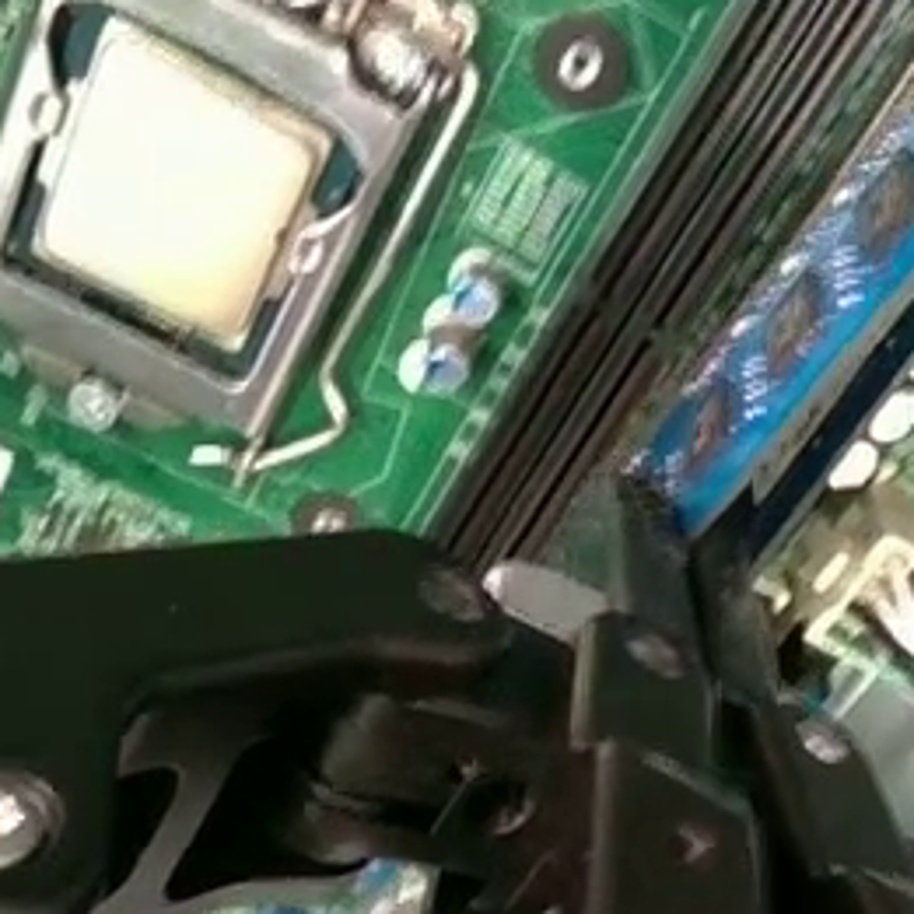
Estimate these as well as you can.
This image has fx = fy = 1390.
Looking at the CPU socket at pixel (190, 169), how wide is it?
1.8 in
